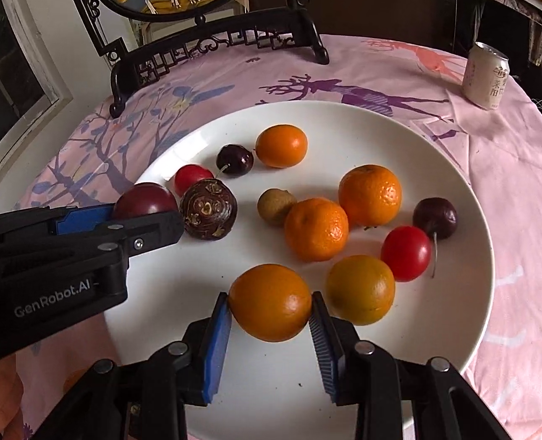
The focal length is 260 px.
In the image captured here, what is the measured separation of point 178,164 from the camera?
205mm

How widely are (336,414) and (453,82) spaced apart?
44.4 cm

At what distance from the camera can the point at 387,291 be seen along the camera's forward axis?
111 millimetres

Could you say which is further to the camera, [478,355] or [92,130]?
[92,130]

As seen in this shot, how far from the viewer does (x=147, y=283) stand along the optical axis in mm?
158

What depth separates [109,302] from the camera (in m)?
0.07

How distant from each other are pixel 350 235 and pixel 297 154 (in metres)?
0.07

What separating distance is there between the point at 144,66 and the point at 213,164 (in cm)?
35.8

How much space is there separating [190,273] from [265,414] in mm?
102

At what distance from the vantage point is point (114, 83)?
0.36 m

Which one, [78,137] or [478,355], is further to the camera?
[78,137]

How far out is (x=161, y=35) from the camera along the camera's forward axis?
3.334 feet

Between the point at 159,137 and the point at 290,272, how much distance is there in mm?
261

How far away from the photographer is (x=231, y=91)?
1.035ft

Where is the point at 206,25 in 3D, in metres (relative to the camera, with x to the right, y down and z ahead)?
(-0.109, -0.334, 0.339)

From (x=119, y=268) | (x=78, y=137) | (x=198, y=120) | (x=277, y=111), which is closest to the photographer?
(x=119, y=268)

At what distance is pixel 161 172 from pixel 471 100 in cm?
39.6

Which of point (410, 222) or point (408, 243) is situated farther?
point (410, 222)

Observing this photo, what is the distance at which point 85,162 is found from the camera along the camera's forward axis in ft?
1.03

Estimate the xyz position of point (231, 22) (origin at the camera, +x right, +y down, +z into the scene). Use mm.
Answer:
(-66, -338, 341)

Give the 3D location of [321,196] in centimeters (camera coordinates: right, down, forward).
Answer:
(3.7, -1.7, 18.4)

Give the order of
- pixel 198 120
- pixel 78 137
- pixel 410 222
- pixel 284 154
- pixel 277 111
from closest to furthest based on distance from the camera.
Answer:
pixel 410 222 < pixel 284 154 < pixel 277 111 < pixel 198 120 < pixel 78 137

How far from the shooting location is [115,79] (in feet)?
1.17
